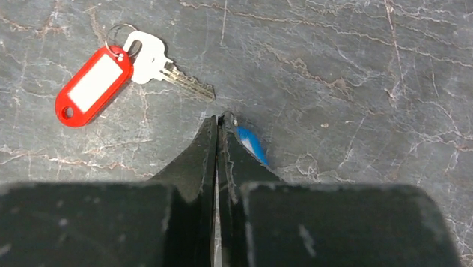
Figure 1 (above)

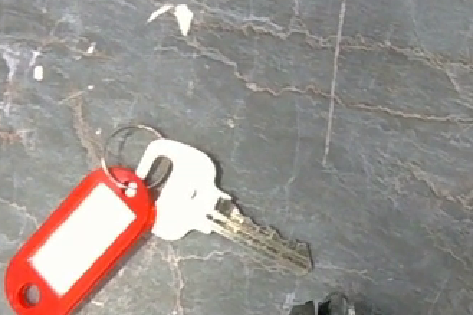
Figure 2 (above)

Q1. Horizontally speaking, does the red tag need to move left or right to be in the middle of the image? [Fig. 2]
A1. Right

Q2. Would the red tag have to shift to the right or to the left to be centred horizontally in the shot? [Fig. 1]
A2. Right

